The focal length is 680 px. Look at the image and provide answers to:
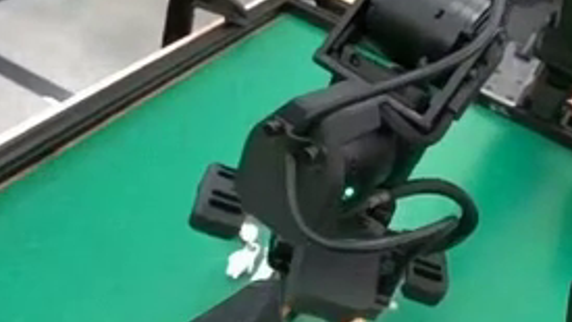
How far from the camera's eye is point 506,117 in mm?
809

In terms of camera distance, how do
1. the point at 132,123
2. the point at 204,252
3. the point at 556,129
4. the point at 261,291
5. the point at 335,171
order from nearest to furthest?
the point at 261,291
the point at 335,171
the point at 204,252
the point at 132,123
the point at 556,129

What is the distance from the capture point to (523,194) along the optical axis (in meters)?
0.693

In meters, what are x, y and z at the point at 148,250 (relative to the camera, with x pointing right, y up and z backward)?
(-0.106, -0.071, -0.542)

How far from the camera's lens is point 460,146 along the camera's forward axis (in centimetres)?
74.0

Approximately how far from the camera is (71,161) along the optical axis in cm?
60.5

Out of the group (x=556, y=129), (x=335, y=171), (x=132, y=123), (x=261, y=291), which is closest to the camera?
(x=261, y=291)

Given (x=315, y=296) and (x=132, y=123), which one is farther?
(x=132, y=123)

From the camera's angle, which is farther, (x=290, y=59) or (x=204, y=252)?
(x=290, y=59)

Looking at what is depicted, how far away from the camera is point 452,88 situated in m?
0.326

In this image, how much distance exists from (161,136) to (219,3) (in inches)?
10.17

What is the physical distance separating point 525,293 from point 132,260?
335 mm

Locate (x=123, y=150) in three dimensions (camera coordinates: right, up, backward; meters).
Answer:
(-0.143, 0.008, -0.628)

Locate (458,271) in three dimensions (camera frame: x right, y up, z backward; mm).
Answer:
(154, -98, -585)

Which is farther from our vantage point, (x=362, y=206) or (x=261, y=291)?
(x=362, y=206)

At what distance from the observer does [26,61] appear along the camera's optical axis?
208.5cm

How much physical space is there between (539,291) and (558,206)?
142 mm

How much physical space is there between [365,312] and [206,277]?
0.192 m

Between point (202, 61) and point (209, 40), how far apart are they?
0.124ft

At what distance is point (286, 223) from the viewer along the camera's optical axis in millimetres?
343

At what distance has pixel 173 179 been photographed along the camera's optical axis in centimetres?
61.1

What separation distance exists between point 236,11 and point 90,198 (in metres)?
0.360

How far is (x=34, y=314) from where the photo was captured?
0.477 metres
